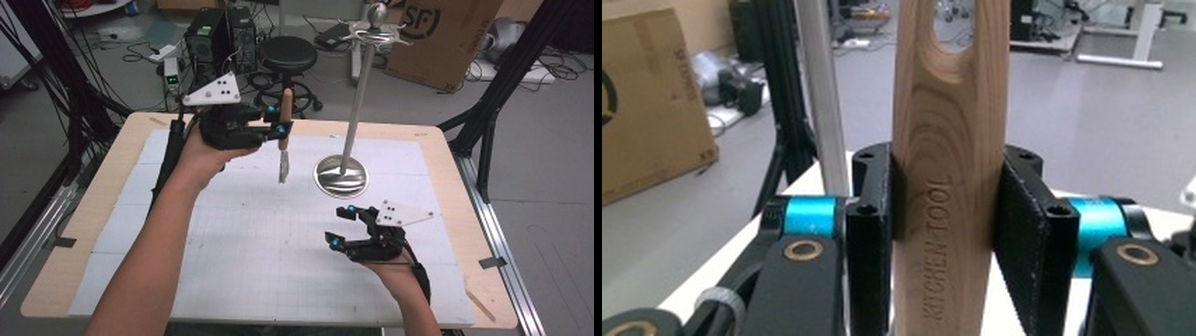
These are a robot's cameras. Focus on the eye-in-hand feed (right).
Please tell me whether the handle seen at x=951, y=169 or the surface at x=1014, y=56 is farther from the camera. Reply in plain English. Between the handle seen at x=951, y=169 and the surface at x=1014, y=56, the greater distance from the camera belongs to the surface at x=1014, y=56.
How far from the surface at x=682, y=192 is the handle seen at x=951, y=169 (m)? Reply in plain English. The estimated distance from the surface at x=682, y=192 to the handle seen at x=951, y=169 is 1.88 metres.
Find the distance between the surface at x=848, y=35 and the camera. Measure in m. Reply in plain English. The surface at x=848, y=35 is at a depth of 3.47 metres.
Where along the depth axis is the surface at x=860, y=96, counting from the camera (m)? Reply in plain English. Judging by eye, the surface at x=860, y=96 is 2.51 metres from the camera.
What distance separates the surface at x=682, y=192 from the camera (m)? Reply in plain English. The camera depth at the surface at x=682, y=192 is 1.76 metres.
